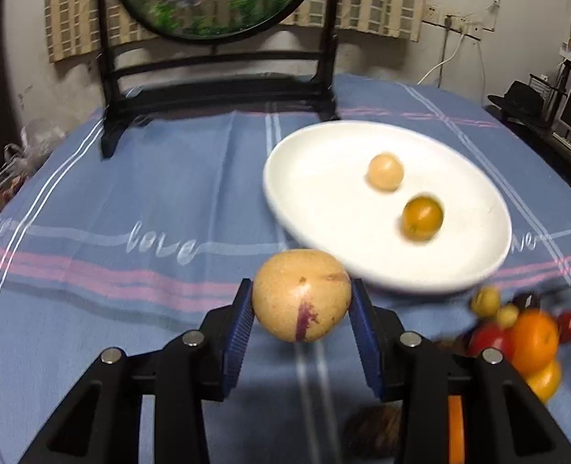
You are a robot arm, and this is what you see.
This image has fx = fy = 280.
> Which one's nearer, the pale purple-streaked fruit near [302, 295] or the surface at [184, 242]?
That would be the pale purple-streaked fruit near [302, 295].
> Is the surface at [206, 226] nearer the camera than the white plate near [300, 179] is?
Yes.
> depth of the surface at [468, 48]
[cm]
Roughly 86.1 cm.
> camera to the surface at [424, 160] distance pls
[cm]
The depth is 32.0 cm.
